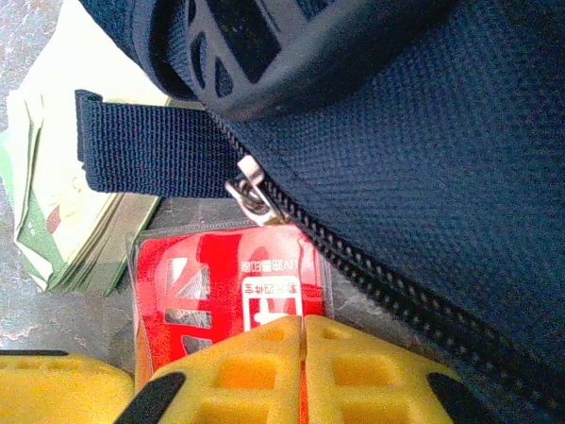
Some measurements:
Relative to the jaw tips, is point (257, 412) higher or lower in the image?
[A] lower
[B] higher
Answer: [A] lower
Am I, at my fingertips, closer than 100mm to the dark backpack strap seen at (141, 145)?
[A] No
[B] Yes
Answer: [B] Yes
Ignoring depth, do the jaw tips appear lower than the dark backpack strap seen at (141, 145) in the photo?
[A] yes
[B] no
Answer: [A] yes
